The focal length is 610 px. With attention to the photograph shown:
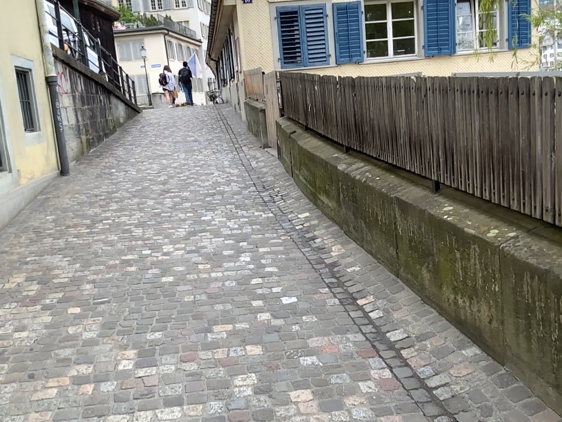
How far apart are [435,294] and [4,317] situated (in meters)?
2.52

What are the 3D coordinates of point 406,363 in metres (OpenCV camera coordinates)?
(0.60, 0.73, 2.91)

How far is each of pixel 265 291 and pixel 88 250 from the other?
1800 mm

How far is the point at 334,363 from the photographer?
2.97 meters

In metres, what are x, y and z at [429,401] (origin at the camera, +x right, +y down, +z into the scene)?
(0.63, 0.81, 2.59)

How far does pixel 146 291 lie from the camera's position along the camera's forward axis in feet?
13.2

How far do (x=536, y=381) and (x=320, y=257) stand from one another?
2187mm

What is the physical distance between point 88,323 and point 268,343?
1.09 meters

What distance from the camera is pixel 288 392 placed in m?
2.73

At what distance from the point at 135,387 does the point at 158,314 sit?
2.70ft

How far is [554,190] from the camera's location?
2.38 meters

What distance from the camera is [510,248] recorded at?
253 cm

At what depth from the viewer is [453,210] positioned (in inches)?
122

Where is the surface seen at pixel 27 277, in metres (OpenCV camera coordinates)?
(-1.79, 0.47, 4.42)

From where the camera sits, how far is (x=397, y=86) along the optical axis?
12.7 ft

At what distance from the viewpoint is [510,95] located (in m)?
2.60

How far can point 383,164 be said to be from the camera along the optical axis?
4.28 metres

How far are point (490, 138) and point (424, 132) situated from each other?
29.7 inches
